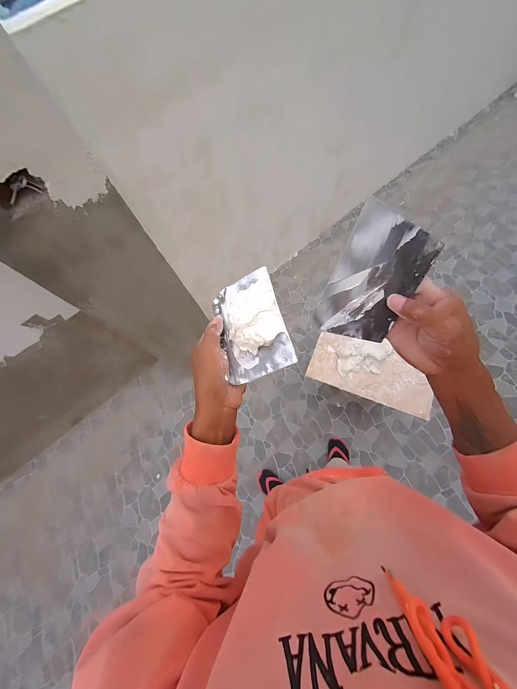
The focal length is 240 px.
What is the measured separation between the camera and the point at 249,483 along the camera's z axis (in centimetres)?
124.1

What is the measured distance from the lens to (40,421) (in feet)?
4.002

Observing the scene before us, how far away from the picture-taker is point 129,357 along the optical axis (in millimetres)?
1353

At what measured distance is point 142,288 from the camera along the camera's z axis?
0.844m

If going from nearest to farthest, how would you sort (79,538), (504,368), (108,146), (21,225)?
(21,225)
(108,146)
(79,538)
(504,368)

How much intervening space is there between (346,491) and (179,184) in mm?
1111

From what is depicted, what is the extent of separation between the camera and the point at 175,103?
787 millimetres

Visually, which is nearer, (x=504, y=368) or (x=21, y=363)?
(x=21, y=363)

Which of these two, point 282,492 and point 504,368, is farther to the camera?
point 504,368

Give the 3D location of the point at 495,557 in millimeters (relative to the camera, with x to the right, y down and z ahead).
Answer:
(208, 188, 215)

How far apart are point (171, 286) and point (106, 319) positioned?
0.250 m

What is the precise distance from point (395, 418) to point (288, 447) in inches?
22.94

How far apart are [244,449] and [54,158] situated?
128.2 centimetres

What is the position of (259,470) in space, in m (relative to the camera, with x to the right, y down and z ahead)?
(0.003, 0.648, 1.249)

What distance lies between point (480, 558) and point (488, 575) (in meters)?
0.017

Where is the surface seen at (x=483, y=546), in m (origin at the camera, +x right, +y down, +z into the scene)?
(0.212, 0.190, 0.229)

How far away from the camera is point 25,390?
1.052m

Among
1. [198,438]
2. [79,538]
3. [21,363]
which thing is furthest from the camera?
[79,538]

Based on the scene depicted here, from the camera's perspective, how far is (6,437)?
1.147 m

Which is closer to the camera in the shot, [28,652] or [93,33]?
[93,33]

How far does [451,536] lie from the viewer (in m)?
0.252

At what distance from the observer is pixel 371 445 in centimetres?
125.6

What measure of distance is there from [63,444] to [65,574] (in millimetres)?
573
